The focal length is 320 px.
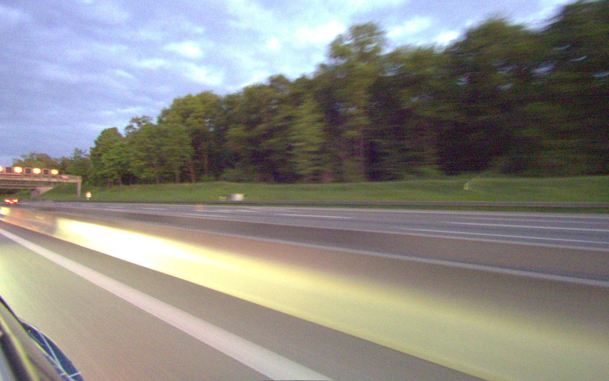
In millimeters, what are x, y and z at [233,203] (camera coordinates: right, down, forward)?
(-9387, 1951, 44623)

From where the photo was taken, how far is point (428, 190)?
106ft

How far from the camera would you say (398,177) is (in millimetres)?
43622

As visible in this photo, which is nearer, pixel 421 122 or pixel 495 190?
pixel 495 190

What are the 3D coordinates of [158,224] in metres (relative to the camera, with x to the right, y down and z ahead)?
(-4.30, 1.04, 9.61)

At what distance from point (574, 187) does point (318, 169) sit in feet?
95.4

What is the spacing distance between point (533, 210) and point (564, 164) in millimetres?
13214

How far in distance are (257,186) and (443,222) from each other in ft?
123

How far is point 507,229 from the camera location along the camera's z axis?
41.0ft

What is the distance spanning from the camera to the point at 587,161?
30.0 meters

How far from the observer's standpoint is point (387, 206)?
29956mm

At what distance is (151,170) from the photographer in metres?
71.9

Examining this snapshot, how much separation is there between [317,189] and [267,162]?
21.0 meters

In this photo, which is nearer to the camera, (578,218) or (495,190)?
(578,218)

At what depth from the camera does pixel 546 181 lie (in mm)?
27072

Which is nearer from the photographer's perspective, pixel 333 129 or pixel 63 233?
pixel 63 233

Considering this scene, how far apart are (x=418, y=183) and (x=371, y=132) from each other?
743 inches

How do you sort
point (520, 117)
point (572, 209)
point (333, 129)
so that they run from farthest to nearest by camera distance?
point (333, 129), point (520, 117), point (572, 209)

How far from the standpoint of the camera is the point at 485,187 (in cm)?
2901

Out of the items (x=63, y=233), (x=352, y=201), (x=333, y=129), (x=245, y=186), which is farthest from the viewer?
(x=333, y=129)

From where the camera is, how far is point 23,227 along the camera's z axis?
1510 cm

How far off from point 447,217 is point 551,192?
40.5ft

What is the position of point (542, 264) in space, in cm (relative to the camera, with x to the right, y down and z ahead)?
(265, 79, 345)
